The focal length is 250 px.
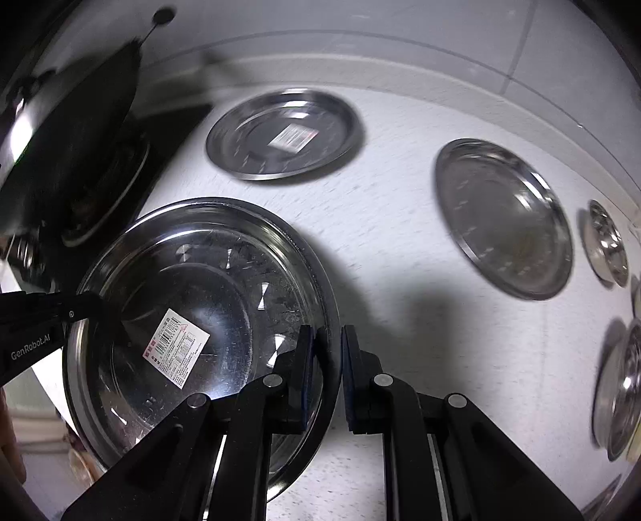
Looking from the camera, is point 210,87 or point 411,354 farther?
point 210,87

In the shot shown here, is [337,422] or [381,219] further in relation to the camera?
[381,219]

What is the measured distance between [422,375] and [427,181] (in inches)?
8.07

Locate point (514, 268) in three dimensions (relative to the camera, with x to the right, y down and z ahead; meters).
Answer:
(0.203, -0.001, 0.200)

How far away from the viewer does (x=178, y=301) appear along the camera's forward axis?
16.4 centimetres

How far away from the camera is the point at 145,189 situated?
262 millimetres

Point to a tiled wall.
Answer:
(360, 36)

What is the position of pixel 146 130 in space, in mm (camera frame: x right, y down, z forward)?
(-333, -262, 320)

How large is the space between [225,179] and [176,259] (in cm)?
12.9

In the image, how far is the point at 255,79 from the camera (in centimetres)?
33.0

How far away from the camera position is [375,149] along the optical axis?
0.876ft

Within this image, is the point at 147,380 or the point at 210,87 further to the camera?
the point at 210,87

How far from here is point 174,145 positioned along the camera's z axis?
29.2 centimetres

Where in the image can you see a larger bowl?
(621, 384)

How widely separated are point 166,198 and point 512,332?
420 millimetres

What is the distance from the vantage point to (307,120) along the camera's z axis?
0.290m

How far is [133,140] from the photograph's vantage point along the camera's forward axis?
288 mm

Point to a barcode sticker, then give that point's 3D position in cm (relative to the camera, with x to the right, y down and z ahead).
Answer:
(177,348), at (-10.6, 5.8, 15.1)

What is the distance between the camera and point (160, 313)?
0.527 feet
